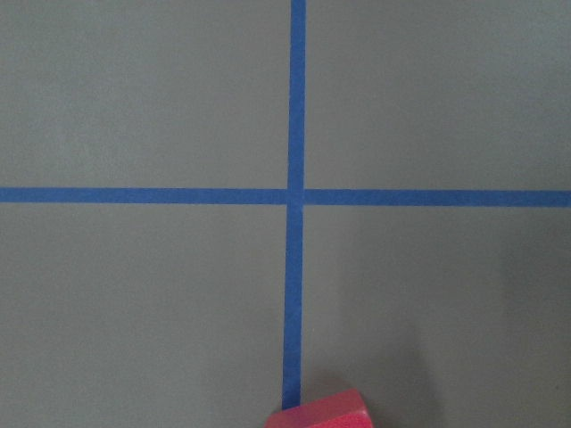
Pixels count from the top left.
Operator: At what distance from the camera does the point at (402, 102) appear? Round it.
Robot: Approximately 26 cm
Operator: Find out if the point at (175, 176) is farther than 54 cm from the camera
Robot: No
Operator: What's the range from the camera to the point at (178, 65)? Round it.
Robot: Approximately 27 cm
